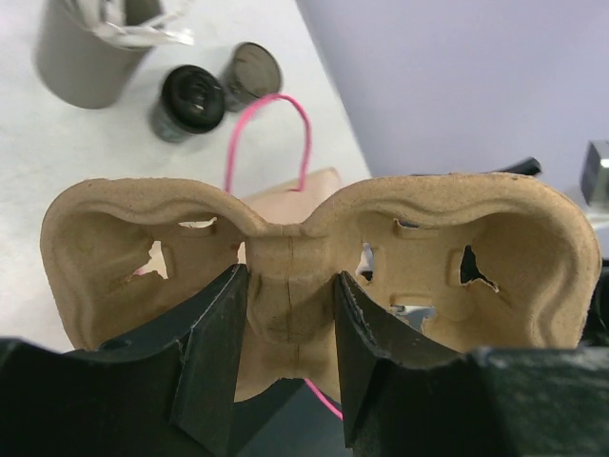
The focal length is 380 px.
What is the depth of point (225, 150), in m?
0.613
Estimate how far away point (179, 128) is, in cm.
47.6
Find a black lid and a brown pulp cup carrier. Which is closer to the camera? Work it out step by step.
Black lid: at (191, 94), depth ≈ 47.0 cm
Brown pulp cup carrier: at (534, 243), depth ≈ 13.7 cm
Compare the depths: 13.7 < 47.0
Closer to the camera: brown pulp cup carrier
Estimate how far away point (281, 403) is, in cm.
61.5
